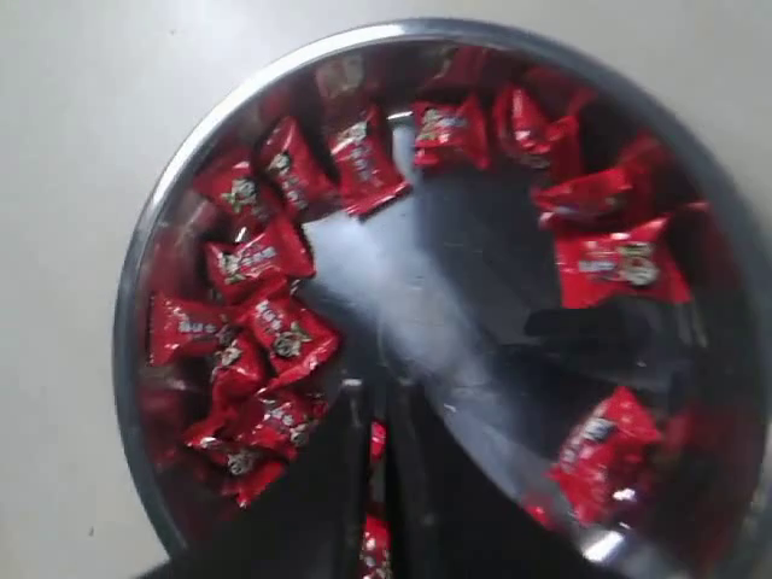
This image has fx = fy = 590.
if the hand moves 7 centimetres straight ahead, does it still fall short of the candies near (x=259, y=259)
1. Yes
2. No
1
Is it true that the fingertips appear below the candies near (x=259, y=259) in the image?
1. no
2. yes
2
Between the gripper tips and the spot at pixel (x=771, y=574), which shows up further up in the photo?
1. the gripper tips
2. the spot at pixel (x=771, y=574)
1
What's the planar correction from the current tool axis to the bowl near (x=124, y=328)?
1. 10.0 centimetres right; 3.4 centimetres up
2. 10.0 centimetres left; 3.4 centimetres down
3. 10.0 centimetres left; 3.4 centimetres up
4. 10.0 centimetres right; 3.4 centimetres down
2
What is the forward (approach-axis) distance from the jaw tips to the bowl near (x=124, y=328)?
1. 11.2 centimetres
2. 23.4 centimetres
1
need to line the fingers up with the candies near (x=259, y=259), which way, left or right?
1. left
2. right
1
